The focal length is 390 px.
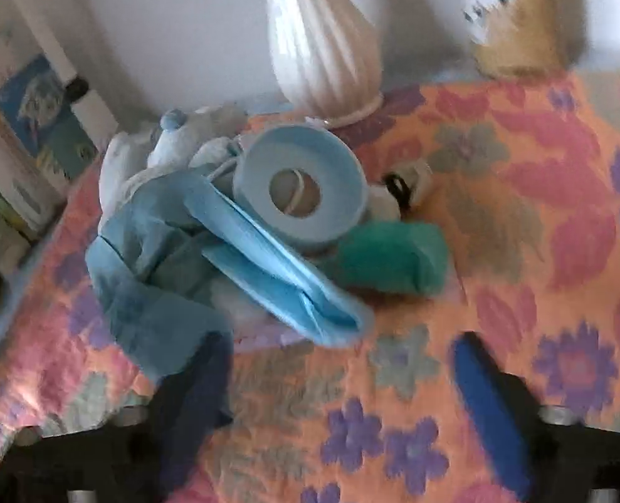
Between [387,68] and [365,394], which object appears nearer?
[365,394]

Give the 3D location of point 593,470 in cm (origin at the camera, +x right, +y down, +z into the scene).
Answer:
(5.2, 4.2, 4.9)

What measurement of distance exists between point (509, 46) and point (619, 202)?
170mm

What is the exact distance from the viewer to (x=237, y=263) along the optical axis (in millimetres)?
155

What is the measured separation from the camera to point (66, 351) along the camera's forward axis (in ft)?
0.870

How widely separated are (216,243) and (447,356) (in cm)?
11.4

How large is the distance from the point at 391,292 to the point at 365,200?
50mm

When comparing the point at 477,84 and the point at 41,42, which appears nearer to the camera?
the point at 477,84

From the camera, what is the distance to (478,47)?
289 millimetres

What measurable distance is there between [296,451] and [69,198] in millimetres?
498

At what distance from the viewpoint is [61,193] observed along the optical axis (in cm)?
49.8

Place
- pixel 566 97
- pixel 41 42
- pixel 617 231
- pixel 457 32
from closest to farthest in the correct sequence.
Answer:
pixel 617 231 → pixel 566 97 → pixel 457 32 → pixel 41 42

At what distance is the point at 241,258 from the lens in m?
0.156

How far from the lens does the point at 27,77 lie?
41.1 centimetres

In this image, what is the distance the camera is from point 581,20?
274mm

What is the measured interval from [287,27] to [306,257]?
7.70 inches

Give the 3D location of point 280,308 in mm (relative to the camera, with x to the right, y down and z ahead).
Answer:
(-11, 22, 147)

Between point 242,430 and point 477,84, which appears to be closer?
point 242,430

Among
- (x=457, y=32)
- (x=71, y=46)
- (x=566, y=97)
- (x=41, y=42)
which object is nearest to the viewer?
(x=566, y=97)

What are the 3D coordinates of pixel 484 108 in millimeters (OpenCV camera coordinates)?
(137, -114, 269)

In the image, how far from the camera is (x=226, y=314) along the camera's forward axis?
0.495 ft

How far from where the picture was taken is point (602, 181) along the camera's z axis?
7.27 inches

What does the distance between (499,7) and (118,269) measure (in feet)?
1.070
